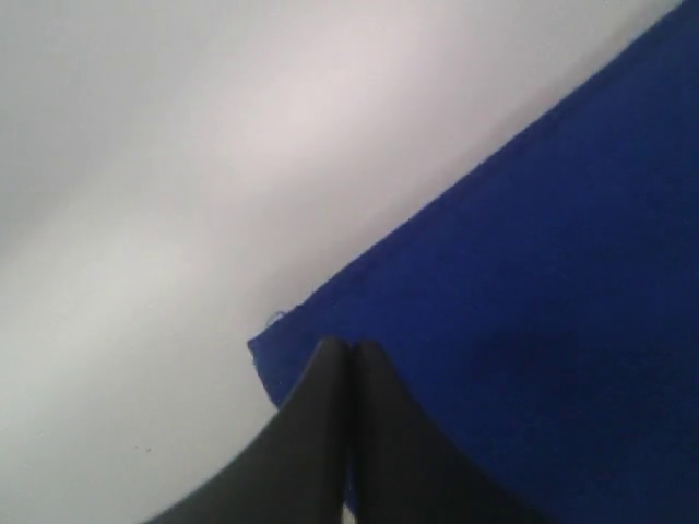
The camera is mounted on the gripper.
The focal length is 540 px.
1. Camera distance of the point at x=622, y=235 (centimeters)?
approx. 14.8 centimeters
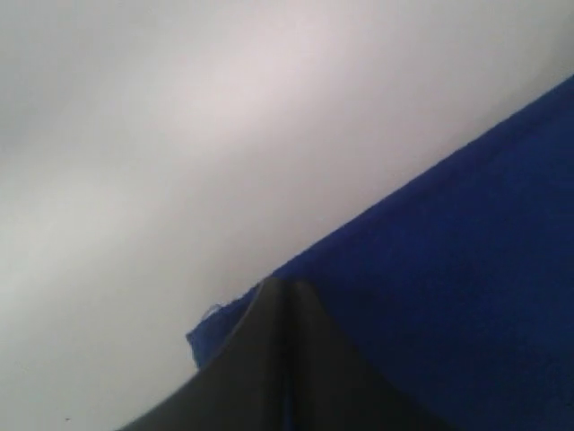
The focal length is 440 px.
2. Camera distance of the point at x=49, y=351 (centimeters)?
approx. 14.0 centimeters
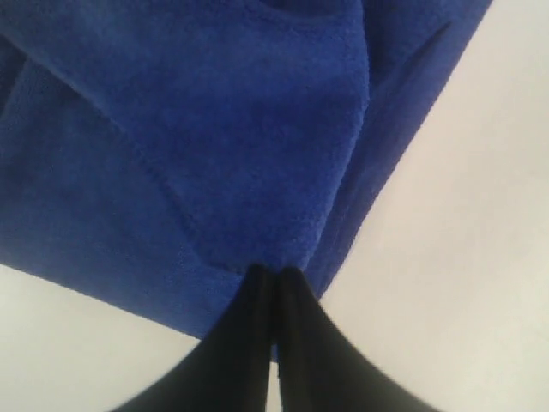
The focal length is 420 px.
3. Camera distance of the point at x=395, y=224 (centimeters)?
approx. 20.4 centimeters
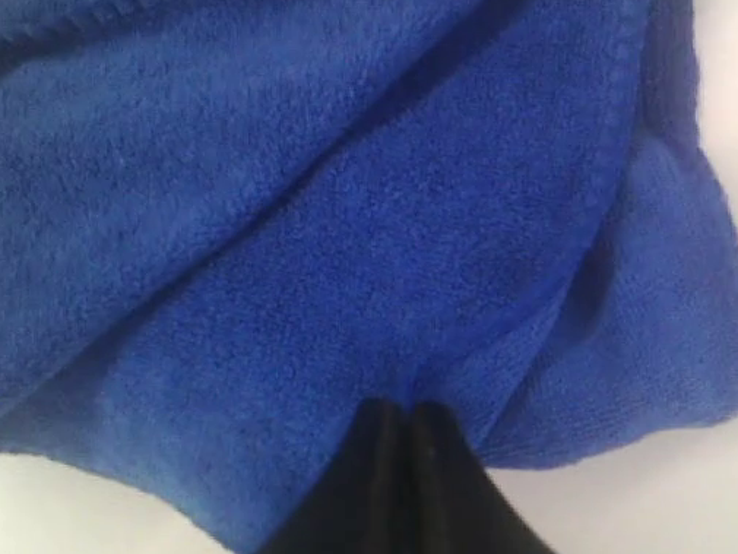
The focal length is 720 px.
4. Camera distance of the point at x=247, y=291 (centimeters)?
approx. 14.1 centimeters
